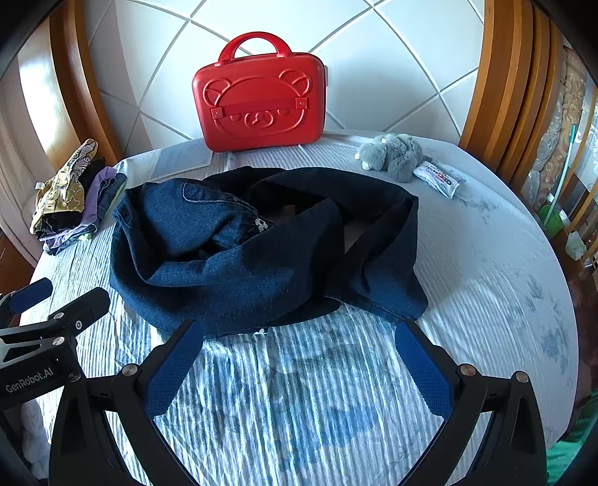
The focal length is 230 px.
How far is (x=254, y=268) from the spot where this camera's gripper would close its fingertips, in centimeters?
7.7

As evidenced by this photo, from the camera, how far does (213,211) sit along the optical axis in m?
0.204

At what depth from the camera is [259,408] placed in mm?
210

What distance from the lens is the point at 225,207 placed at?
0.203 meters

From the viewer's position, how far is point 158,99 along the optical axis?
595 mm

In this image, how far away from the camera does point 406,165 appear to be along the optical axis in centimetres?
41.9

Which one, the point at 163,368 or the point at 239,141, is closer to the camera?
the point at 163,368

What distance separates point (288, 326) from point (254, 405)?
10.4 cm

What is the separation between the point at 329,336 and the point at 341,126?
2.512 feet

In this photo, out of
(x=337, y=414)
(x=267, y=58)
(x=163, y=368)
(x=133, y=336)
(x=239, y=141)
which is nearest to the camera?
(x=163, y=368)

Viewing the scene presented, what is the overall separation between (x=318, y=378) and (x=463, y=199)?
45.9 cm

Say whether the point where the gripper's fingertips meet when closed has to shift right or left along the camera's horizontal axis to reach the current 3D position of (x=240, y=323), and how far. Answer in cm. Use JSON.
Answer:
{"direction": "left", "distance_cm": 5.7}

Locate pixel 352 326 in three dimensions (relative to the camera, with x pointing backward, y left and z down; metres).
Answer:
(-0.265, -0.068, 0.090)

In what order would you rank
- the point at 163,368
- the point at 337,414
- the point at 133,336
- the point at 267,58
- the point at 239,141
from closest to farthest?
the point at 163,368 < the point at 337,414 < the point at 133,336 < the point at 267,58 < the point at 239,141

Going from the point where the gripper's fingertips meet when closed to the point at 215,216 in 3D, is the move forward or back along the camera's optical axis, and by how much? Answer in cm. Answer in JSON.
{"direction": "forward", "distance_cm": 7.3}

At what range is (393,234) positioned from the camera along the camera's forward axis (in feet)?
0.920

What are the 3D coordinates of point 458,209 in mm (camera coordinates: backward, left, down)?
(-380, -328, -87)

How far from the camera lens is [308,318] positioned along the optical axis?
264 millimetres

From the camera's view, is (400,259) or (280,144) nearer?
(400,259)

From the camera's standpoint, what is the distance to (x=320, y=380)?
0.229 m

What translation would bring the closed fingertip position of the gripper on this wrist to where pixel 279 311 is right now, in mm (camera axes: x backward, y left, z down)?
(-96, 18, 23)

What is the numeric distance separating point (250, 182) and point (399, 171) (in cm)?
29.7

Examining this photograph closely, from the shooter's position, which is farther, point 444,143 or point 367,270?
point 444,143

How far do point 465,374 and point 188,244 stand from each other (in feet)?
0.772

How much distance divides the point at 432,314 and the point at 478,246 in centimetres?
18.7

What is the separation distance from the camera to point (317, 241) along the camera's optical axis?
0.260m

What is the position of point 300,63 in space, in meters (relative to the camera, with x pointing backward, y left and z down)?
(-0.345, -0.007, -0.375)
